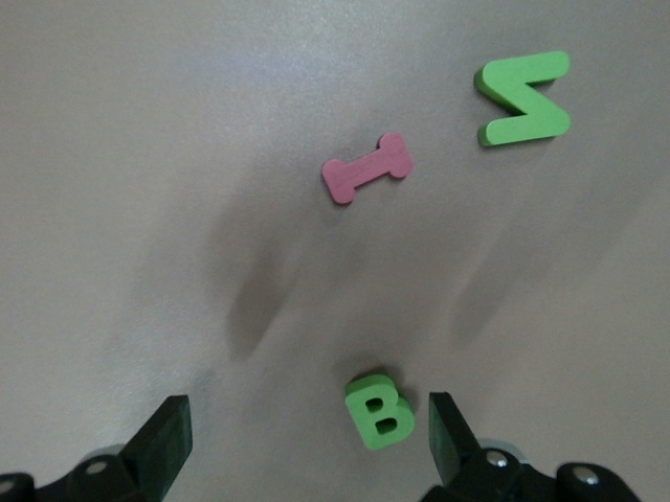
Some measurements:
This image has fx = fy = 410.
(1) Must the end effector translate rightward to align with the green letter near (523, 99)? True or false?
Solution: True
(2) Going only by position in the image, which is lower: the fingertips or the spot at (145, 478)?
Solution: The spot at (145, 478)
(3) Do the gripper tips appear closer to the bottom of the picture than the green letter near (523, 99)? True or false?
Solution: True
